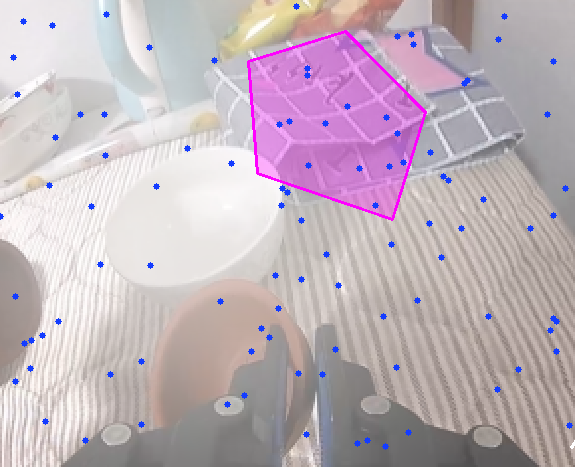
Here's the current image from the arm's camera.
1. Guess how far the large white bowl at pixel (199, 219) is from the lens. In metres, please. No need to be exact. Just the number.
0.27
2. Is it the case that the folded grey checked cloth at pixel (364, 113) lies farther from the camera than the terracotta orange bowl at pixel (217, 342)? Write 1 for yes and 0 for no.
1
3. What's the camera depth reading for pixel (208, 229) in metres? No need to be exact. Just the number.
0.27
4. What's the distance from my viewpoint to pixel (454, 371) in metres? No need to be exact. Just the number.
0.19
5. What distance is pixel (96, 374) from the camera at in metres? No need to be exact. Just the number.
0.22
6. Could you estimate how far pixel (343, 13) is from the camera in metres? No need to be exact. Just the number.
0.33
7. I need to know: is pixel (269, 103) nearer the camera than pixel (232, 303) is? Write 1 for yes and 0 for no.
0
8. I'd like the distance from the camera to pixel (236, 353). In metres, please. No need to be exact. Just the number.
0.13
